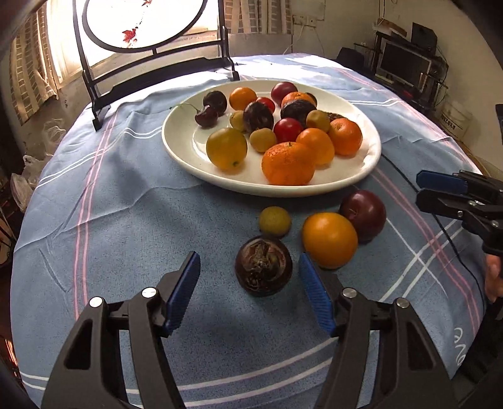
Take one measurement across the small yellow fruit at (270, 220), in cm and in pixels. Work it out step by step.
True size ~ 2.5 cm
Endpoints: (258, 217), (291, 225)
Size in pixels = sqrt((291 - 258)**2 + (225 - 217)**2) = 34 px
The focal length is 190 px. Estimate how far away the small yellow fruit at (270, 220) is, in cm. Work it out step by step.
Depth = focal length * true size / size in pixels = 190 * 2.5 / 34 = 14.0 cm
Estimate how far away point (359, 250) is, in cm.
13.3
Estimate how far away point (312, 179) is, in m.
0.17
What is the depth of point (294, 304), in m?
0.11
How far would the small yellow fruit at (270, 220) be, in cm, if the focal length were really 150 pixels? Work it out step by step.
Depth = focal length * true size / size in pixels = 150 * 2.5 / 34 = 11.0 cm
